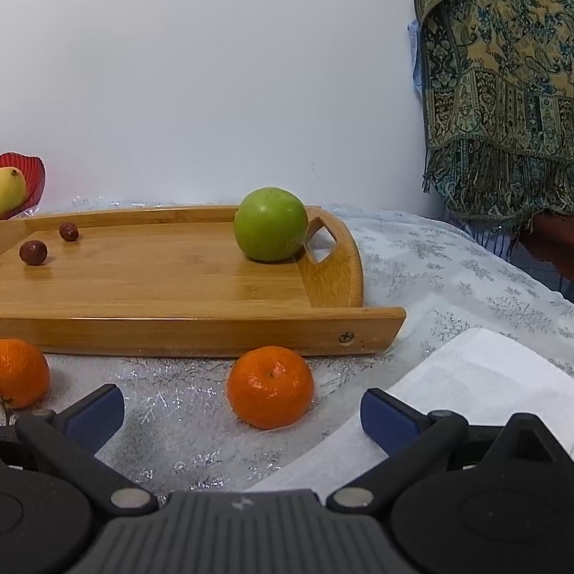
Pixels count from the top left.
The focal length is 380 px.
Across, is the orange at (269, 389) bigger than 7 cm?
No
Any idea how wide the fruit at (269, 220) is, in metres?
~0.057 m
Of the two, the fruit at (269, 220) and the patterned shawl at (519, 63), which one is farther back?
The patterned shawl
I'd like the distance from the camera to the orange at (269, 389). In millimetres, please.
~150 mm
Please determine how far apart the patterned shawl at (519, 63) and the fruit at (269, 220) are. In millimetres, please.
~695 mm
